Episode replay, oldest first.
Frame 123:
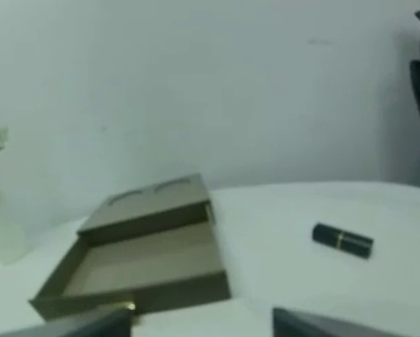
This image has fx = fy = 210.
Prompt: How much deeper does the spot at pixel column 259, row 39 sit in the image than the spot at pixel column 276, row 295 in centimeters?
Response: 30

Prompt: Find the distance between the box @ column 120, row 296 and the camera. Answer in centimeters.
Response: 16

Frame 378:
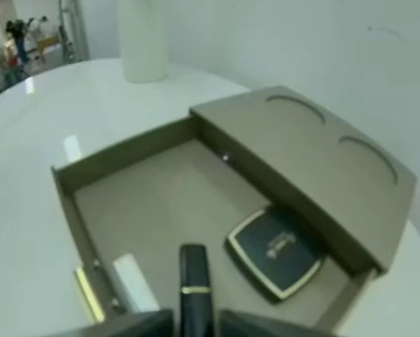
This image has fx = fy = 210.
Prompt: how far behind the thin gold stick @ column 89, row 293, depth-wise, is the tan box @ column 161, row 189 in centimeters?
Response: 10

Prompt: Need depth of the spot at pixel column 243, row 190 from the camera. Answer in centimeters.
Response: 21

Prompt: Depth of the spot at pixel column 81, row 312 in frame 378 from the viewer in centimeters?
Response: 11

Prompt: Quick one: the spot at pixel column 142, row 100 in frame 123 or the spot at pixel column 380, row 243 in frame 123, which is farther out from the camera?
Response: spot at pixel column 142, row 100 in frame 123

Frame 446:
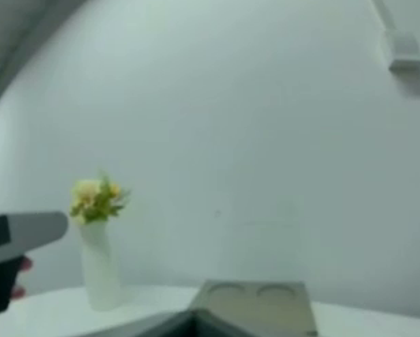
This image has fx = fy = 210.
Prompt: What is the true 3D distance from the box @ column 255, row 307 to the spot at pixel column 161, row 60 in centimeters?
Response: 75

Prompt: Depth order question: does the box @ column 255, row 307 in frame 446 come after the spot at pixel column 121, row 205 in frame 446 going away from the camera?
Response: no

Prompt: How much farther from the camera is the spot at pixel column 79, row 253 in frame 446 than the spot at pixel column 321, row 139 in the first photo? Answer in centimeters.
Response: 17

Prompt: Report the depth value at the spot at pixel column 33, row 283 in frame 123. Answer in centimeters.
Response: 24

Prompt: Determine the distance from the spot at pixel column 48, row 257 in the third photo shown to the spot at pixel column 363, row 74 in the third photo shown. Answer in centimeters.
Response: 142

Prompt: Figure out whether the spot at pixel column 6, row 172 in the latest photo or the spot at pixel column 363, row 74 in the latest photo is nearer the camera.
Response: spot at pixel column 363, row 74 in the latest photo

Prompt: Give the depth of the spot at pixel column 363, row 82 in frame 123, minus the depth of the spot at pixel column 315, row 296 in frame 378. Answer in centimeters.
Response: 37

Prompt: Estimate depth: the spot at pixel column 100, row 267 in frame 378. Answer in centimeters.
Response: 13

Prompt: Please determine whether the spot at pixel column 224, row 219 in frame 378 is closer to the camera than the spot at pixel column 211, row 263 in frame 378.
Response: no

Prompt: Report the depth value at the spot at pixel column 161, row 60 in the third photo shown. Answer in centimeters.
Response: 66

